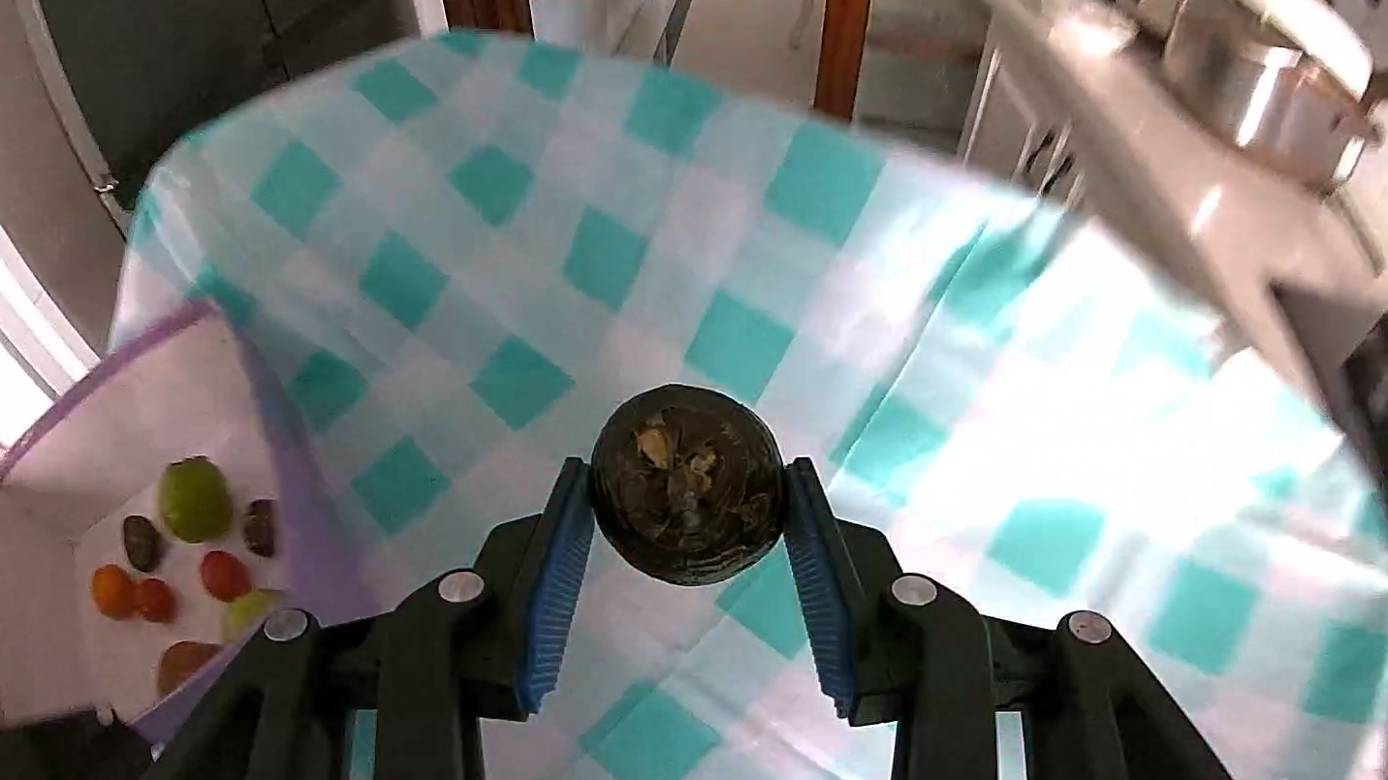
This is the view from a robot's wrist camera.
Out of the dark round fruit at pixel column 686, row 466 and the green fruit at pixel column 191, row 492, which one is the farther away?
The green fruit
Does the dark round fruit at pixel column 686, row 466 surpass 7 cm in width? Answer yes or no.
No
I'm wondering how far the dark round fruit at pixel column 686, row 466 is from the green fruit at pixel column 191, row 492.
Approximately 15.1 in
